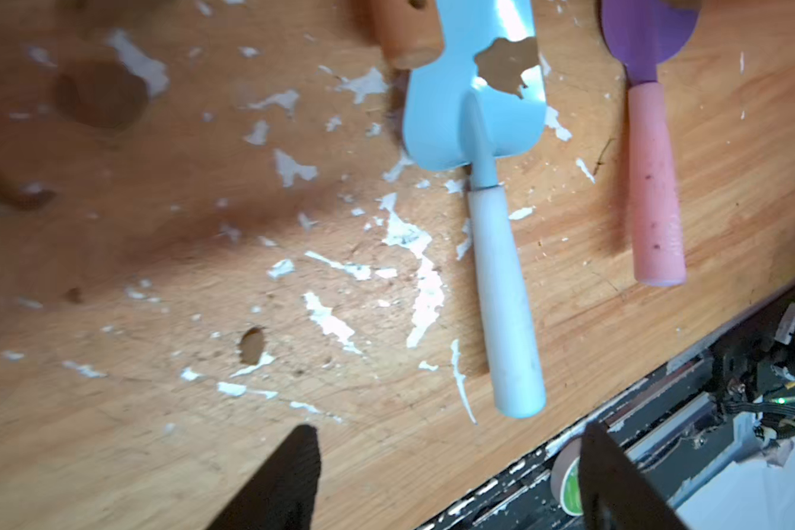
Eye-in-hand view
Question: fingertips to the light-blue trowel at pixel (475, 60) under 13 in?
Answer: Yes.

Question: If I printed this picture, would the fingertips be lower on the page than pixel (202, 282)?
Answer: Yes.

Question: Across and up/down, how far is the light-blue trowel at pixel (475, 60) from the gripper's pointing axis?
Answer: 0.6 in to the right, then 2.7 in up.

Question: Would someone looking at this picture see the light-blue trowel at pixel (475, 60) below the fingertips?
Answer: No.

